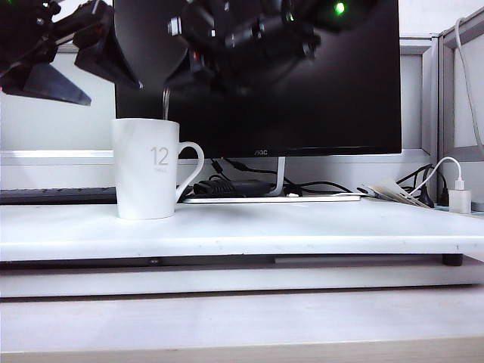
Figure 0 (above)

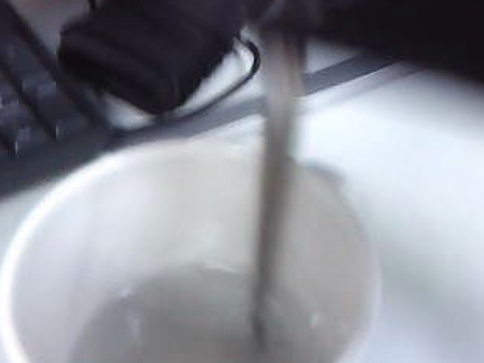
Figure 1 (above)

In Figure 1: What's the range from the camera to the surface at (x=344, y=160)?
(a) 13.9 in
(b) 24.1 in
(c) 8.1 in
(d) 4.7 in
(a) 13.9 in
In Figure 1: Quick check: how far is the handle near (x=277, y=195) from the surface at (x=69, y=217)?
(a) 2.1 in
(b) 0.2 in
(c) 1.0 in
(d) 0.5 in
(a) 2.1 in
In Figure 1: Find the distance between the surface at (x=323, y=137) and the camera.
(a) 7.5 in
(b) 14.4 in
(b) 14.4 in
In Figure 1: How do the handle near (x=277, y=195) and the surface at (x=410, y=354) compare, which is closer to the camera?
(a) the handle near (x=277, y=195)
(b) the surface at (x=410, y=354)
(a) the handle near (x=277, y=195)
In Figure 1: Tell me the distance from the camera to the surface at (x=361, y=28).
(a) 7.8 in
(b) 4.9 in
(b) 4.9 in
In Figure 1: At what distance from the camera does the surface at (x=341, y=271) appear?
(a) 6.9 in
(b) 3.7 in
(a) 6.9 in
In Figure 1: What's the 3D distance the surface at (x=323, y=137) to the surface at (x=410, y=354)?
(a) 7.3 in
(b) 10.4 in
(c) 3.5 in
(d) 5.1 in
(d) 5.1 in
